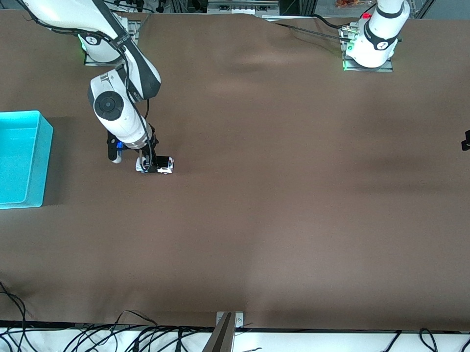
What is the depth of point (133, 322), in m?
0.957
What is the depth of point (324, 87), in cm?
121.8
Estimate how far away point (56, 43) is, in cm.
128.2
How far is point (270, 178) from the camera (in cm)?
110.2
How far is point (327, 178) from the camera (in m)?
1.102
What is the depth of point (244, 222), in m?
1.055
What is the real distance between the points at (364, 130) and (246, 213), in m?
0.529
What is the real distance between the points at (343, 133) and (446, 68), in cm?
51.0
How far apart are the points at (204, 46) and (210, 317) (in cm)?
98.6
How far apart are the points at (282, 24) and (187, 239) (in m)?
0.918
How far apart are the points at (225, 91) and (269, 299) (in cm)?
75.3
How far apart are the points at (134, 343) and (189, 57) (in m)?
1.015
